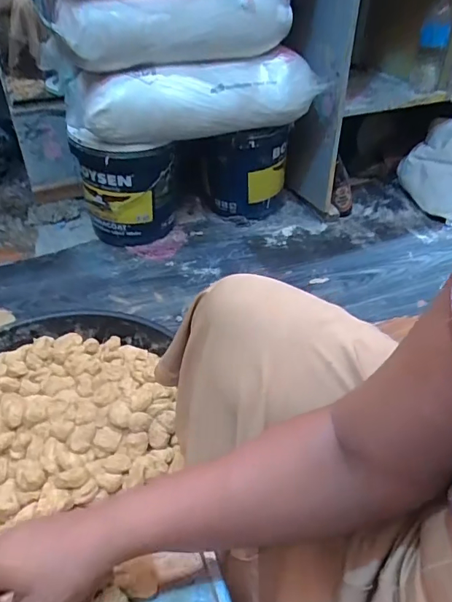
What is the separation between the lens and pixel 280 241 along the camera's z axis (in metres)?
1.387

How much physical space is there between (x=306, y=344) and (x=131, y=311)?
82.4 centimetres

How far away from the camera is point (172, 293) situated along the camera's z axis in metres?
1.226

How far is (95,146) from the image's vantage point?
1134 mm

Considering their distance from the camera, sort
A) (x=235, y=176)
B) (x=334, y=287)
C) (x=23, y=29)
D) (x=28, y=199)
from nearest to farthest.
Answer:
(x=334, y=287), (x=235, y=176), (x=28, y=199), (x=23, y=29)

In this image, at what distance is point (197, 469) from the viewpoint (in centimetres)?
38.0

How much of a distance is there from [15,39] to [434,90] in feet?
6.299

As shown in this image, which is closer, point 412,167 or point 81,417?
point 81,417

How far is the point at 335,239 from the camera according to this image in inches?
54.00

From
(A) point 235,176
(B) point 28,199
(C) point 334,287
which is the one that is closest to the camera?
(C) point 334,287

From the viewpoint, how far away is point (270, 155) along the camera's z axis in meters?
1.286

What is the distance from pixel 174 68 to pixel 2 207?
0.902 m

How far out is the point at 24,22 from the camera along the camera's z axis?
1.930 m

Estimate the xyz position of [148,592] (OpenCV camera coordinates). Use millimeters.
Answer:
(-68, 256, 398)

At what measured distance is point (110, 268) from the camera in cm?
130.1

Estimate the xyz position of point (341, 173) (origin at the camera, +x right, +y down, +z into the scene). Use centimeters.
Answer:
(32.9, -36.5, 129.4)

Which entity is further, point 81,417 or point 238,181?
point 238,181

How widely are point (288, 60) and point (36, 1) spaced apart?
2.994 feet

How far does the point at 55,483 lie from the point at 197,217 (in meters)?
0.990

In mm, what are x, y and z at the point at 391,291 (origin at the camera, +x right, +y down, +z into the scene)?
(437, -26, 1197)

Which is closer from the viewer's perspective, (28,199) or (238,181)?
(238,181)

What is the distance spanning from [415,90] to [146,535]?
1.259 meters

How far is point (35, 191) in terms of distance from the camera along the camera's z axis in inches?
60.31
